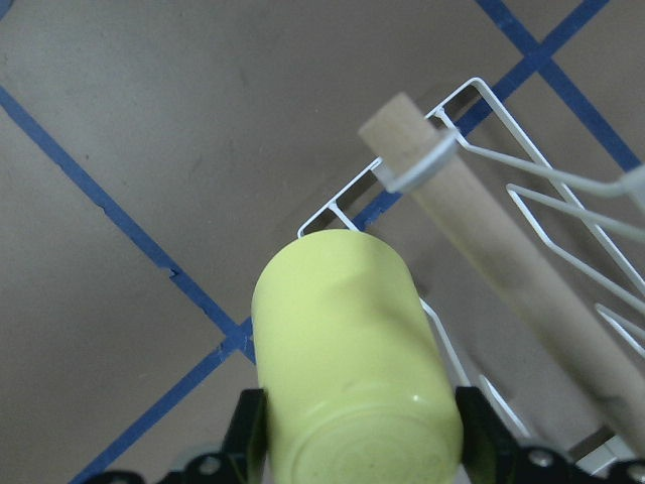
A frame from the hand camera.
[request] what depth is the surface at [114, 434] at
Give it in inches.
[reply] 12.3 inches
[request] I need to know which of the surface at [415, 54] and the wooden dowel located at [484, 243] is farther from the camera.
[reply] the surface at [415, 54]
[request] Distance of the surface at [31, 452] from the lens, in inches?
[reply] 12.6 inches
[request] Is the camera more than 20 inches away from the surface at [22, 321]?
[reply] no
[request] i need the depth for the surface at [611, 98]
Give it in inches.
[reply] 10.1 inches
